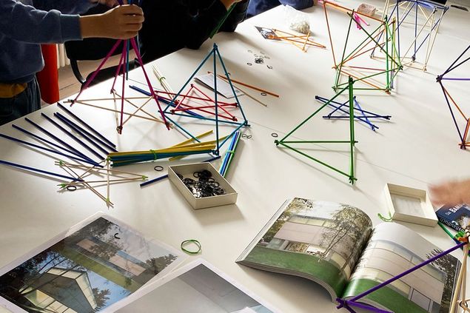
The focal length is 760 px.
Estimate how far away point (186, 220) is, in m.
1.276
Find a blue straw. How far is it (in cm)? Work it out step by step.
Location: (161, 100)
Edges: (129, 86), (203, 117)
Size in the image = √((203 - 129)² + (117 - 86)²) = 80 px
Real size ≈ 17.5 cm
Distance = focal length × real size / size in the image = 760 × 17.5 / 80 = 166.2 cm
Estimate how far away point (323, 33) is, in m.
2.378
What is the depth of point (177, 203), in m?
1.311
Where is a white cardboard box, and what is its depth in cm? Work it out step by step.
Location: (203, 200)
Edges: (168, 169), (236, 201)
Size in the image = √((236 - 168)² + (201 - 169)²) = 75 px
Real size ≈ 13.1 cm
Distance = focal length × real size / size in the image = 760 × 13.1 / 75 = 132.7 cm
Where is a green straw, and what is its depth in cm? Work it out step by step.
Location: (222, 21)
Edges: (210, 38), (235, 3)
Size in the image = √((235 - 210)² + (38 - 3)²) = 43 px
Real size ≈ 10.8 cm
Distance = focal length × real size / size in the image = 760 × 10.8 / 43 = 190.9 cm
